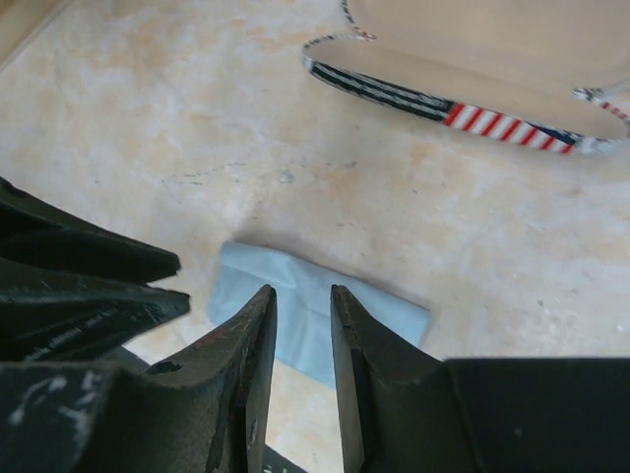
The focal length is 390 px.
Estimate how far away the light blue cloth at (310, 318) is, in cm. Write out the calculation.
Real size ≈ 6.5 cm
Opposite edges: (290, 365), (331, 271)
Size in pixels = √((331 − 290)² + (365 − 271)²) = 103 px
Depth = focal length × real size ÷ size in pixels = 390 × 6.5 ÷ 103 = 24.6 cm
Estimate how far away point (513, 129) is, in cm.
16.4
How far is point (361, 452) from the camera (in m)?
0.069
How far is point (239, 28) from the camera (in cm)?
26.5
